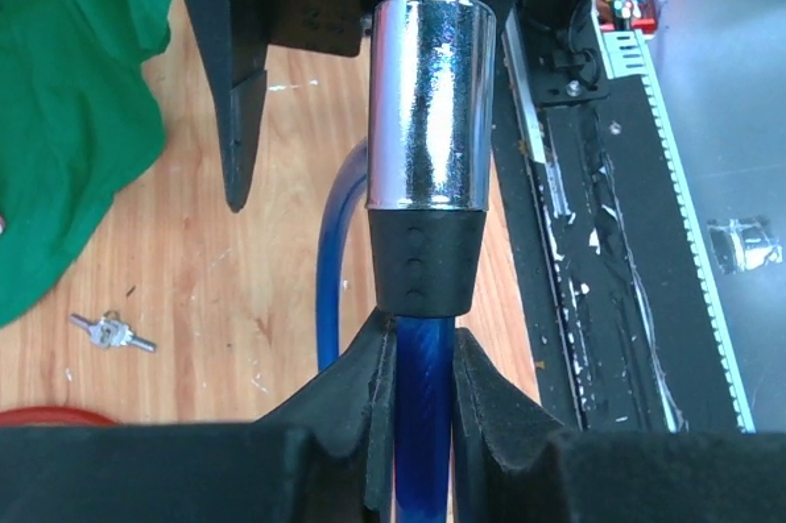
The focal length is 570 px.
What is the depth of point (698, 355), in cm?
44.8
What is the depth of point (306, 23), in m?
0.224
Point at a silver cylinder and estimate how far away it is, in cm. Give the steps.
Position in the image: (433, 28)
Opposite edges: (370, 99), (491, 104)
Size in pixels = sqrt((491 - 370)**2 + (104 - 99)**2) = 121 px
True size ~ 2.2 cm
Distance = focal length * true size / size in pixels = 570 * 2.2 / 121 = 10.4 cm
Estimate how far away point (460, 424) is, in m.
0.089
